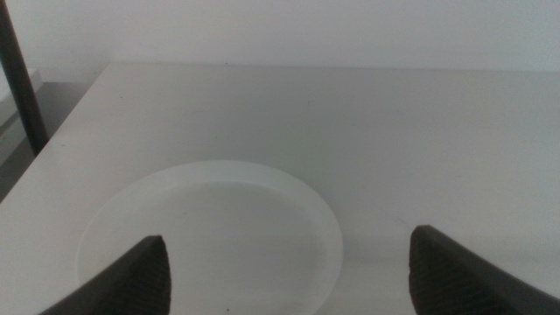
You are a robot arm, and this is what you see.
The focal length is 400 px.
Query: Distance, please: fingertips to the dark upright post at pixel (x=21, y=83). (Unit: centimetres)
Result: 38.0 cm in a straight line.
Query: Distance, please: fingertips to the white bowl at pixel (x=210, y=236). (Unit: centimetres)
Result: 21.5 cm in a straight line.
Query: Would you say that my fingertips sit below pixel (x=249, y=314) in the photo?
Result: No.
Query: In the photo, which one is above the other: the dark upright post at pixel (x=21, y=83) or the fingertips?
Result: The dark upright post at pixel (x=21, y=83) appears above the fingertips in the photo.
